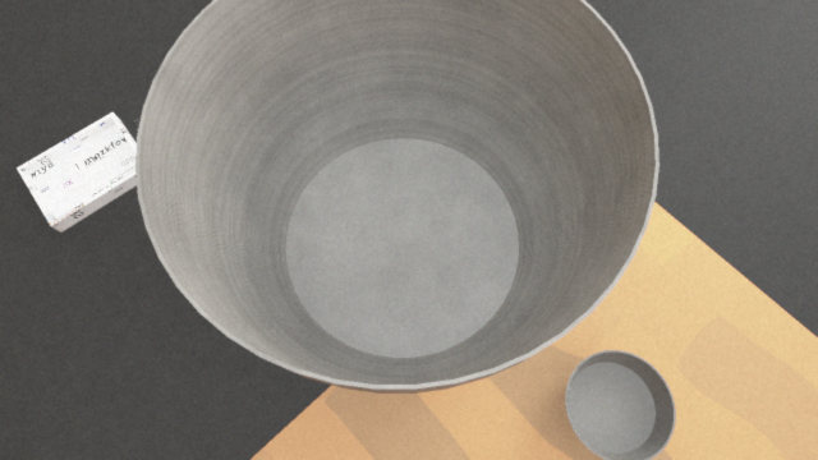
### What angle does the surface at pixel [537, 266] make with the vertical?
Approx. 20°.

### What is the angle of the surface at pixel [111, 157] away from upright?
Approx. 90°.

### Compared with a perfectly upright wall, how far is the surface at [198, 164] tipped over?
Approx. 6°.

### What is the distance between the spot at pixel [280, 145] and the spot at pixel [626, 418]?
Approx. 258 millimetres.

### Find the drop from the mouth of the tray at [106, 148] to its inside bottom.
Approx. 8 millimetres.

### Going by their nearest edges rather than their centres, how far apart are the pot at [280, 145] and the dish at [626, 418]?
Approx. 43 millimetres.

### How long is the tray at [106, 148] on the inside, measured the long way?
Approx. 65 millimetres.

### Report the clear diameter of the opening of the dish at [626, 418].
Approx. 57 millimetres.

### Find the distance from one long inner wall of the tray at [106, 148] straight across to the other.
Approx. 48 millimetres.

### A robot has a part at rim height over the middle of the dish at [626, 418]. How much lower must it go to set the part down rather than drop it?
Approx. 14 millimetres.

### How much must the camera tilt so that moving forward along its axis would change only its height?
Approx. 21°.

